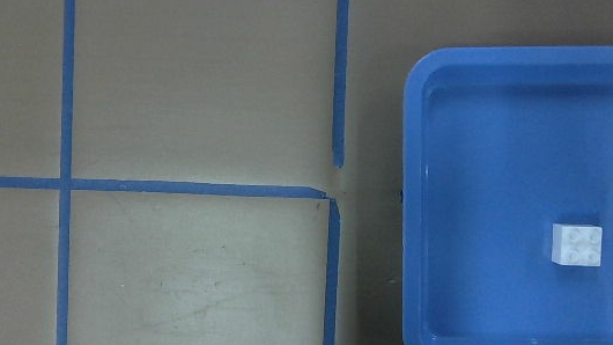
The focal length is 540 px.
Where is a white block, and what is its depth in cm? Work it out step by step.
Pixel: (575, 243)
Opposite edges: (575, 265), (577, 226)
Size in the image = sqrt((577 - 575)^2 + (265 - 226)^2) = 39 px
True size: about 3.2 cm
Depth = focal length * true size / size in the image = 540 * 3.2 / 39 = 44.3 cm
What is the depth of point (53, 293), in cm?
48.6
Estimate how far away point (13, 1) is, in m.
0.479
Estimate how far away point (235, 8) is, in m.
0.468
